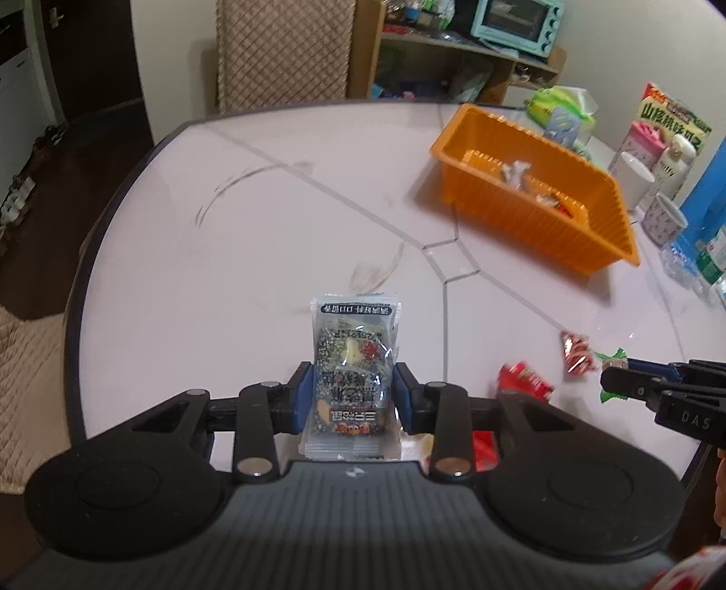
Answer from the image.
Depth reading at the spot at pixel 117,448, in cm? Answer in JSON.
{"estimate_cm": 5.5}
Find how much deeper the spot at pixel 441,86 is than the spot at pixel 297,319 in this image. I need it in cm. Answer in JSON.
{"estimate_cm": 101.8}
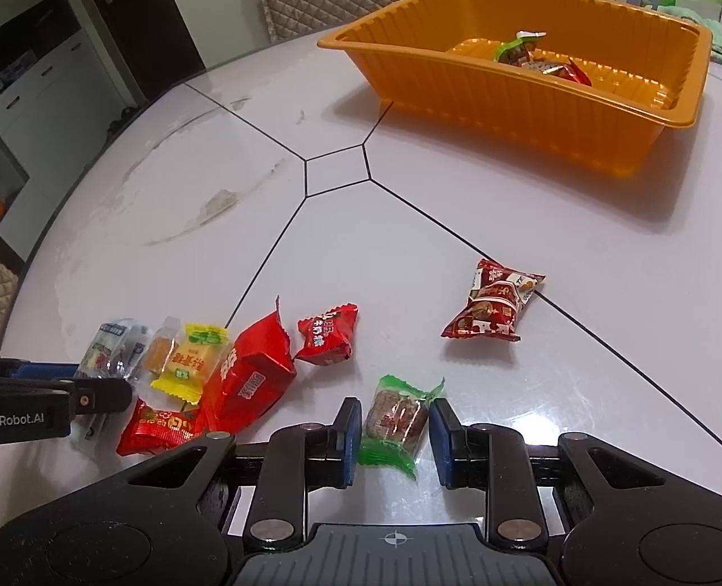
Depth reading at the spot at pixel 615,293, in cm? Answer in JSON.
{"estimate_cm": 18.5}
Find how much deeper the spot at pixel 76,264 is than the spot at pixel 449,73 in this image. I need it in cm. Answer in JSON.
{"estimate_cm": 8.7}
